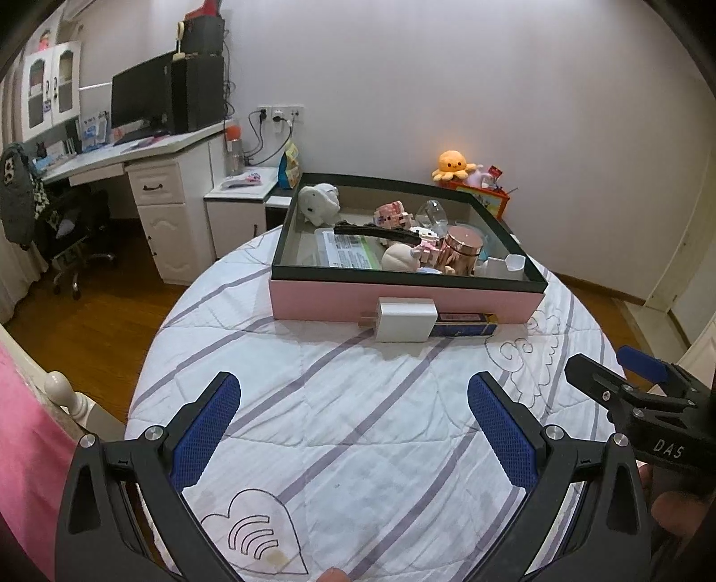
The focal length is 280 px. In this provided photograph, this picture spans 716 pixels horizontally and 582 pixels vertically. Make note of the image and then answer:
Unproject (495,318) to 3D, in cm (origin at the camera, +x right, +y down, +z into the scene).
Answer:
(14.6, 2.4, 25.4)

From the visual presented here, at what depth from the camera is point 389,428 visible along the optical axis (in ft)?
0.589

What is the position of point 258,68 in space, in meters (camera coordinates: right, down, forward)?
(-0.456, -1.106, 0.957)

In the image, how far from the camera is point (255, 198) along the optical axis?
1.059m

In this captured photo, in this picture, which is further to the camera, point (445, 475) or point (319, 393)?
point (319, 393)

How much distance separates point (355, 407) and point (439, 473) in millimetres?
79

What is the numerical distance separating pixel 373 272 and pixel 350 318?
0.169 ft

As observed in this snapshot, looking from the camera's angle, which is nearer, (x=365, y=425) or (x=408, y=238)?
(x=365, y=425)

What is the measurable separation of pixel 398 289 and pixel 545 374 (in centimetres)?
18.0

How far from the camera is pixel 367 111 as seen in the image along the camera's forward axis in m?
1.110

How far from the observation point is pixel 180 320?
22.6cm

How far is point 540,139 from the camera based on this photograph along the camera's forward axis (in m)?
1.054

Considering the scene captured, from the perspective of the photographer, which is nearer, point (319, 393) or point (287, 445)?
point (287, 445)

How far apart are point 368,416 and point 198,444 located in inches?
5.45

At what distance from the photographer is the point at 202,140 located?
0.928 meters

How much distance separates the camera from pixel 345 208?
0.407 metres

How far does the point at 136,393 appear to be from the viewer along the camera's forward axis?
0.544 feet

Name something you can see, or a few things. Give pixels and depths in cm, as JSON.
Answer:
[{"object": "white charger", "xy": [405, 318], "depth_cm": 22.1}, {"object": "striped quilt", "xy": [358, 403], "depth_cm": 19.3}, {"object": "black comb", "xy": [376, 233], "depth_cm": 28.7}, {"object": "flat packet", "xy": [349, 253], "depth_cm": 27.2}]
